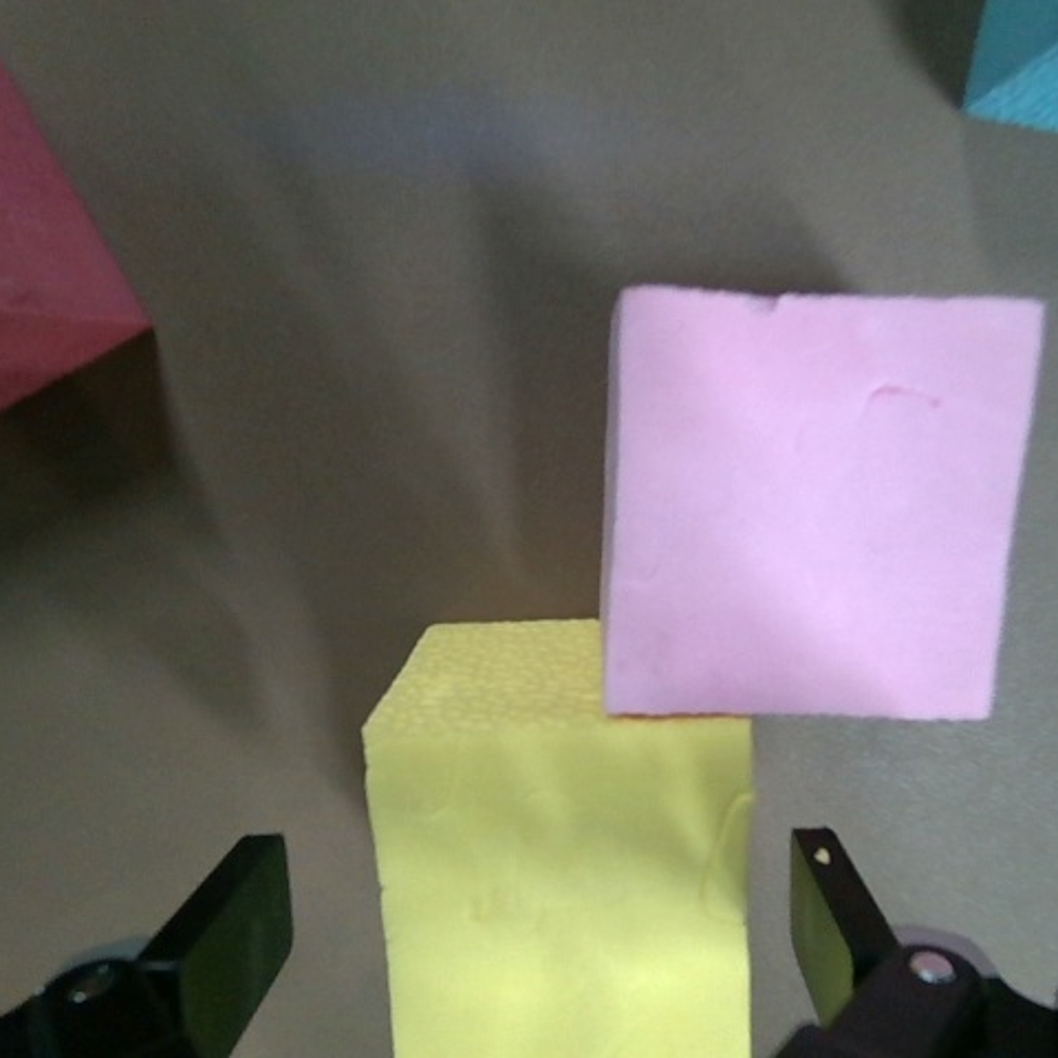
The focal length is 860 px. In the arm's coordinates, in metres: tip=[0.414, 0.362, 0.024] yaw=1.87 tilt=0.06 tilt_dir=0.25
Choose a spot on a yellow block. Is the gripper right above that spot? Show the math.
Yellow block: at (560, 843)
Where the gripper would land: (541, 843)
Gap right in the image ≈ 0.005 m
Gap up in the image ≈ 0.017 m
Image right, in the arm's axes = (cos(yaw), sin(yaw)) = (cos(1.87), sin(1.87)) = (-0.295, 0.956)
Image up, in the arm's axes = (-sin(yaw), cos(yaw)) = (-0.956, -0.295)
Move = gap right * image right + gap up * image up = 0.005 * (-0.295, 0.956) + 0.017 * (-0.956, -0.295) = (-0.018, 0.000) m
Goal = tip + move = (0.414, 0.362) + (-0.018, 0.000) = (0.396, 0.362) m
Distance to move = sqrt((-0.018)^2 + 0.000^2) = 0.018 m
Lined up (within 0.02 m)? 0.018 < 0.02, so yes
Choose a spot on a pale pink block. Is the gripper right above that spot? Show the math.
Pale pink block: at (816, 452)
Where the gripper would land: (541, 843)
Gap right in the image ≈ 0.043 m
Gap up in the image ≈ 0.077 m
Image right, in the arm's axes = (cos(yaw), sin(yaw)) = (cos(1.87), sin(1.87)) = (-0.295, 0.956)
Image up, in the arm's axes = (-sin(yaw), cos(yaw)) = (-0.956, -0.295)
Move = gap right * image right + gap up * image up = 0.043 * (-0.295, 0.956) + 0.077 * (-0.956, -0.295) = (-0.086, 0.018) m
Goal = tip + move = (0.414, 0.362) + (-0.086, 0.018) = (0.328, 0.380) m
Distance to move = sqrt((-0.086)^2 + 0.018^2) = 0.088 m
Lined up (within 0.02 m)? 0.088 >= 0.02, so no
